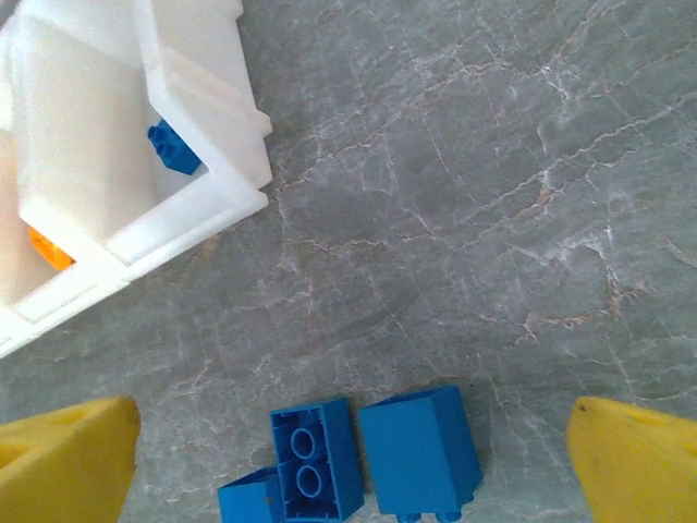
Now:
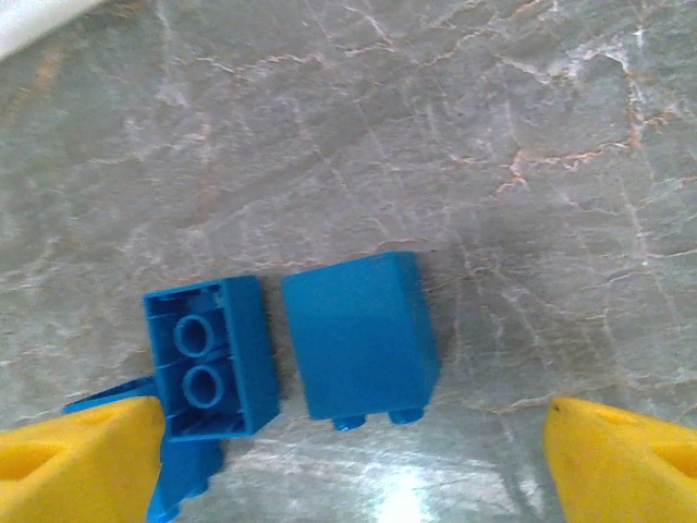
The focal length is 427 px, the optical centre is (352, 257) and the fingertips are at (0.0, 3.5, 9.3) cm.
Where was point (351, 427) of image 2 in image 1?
[410, 521]
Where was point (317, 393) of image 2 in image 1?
[386, 495]
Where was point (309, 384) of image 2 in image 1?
[380, 487]
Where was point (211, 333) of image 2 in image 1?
[314, 442]
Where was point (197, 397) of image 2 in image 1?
[305, 488]
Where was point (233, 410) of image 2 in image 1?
[330, 500]
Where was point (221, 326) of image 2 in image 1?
[321, 436]
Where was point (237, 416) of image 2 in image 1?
[333, 505]
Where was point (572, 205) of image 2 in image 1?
[572, 355]
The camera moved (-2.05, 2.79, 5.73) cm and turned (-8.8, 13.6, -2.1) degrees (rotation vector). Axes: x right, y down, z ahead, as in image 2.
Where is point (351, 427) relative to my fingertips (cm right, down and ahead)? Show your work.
In image 1: (410, 521)
Lens distortion: small
Without the rotation = (410, 521) rotated by (8.8, -13.6, 2.1) degrees = (300, 437)
Parallax in x = 300 - 351 = -51 px
Pixels from centre = 300 - 352 = -52 px
Depth = (focal length · move right - pixels from centre · move ahead) / parallax = (427 · (-2.05) - (-52) · 5.73) / (-51) = (-875.35 - (-297.96)) / (-51) = -577.39 / (-51) = 11.3 cm
Right of the camera = (x - centre x) · depth / focal length = (351 - 352) · 11.3 / 427 = 0.0 cm
Down from the camera = (y - centre y) · depth / focal length = (427 - 257) · 11.3 / 427 = 4.5 cm
Offset = (right, down, depth) - fingertips = (0.0, 4.5, 11.3) - (0.0, 3.5, 9.3) = (0.0, 1.0, 2.0) cm
Is that point where the fingertips would close? maybe
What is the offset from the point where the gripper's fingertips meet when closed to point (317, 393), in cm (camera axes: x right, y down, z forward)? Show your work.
In image 1: (386, 495)
Lens distortion: small
Without the rotation = (386, 495) rotated by (8.8, -13.6, 2.1) degrees = (278, 416)
Parallax in x = 278 - 317 = -39 px
Pixels from centre = 278 - 352 = -74 px
Depth = (focal length · move right - pixels from centre · move ahead) / parallax = (427 · (-2.05) - (-74) · 5.73) / (-39) = (-875.35 - (-424.02)) / (-39) = -451.33 / (-39) = 11.6 cm
Right of the camera = (x - centre x) · depth / focal length = (317 - 352) · 11.6 / 427 = -1.0 cm
Down from the camera = (y - centre y) · depth / focal length = (393 - 257) · 11.6 / 427 = 3.7 cm
Offset = (right, down, depth) - fingertips = (-1.0, 3.7, 11.6) - (0.0, 3.5, 9.3) = (-1.0, 0.2, 2.3) cm
Is that point where the fingertips would close? no
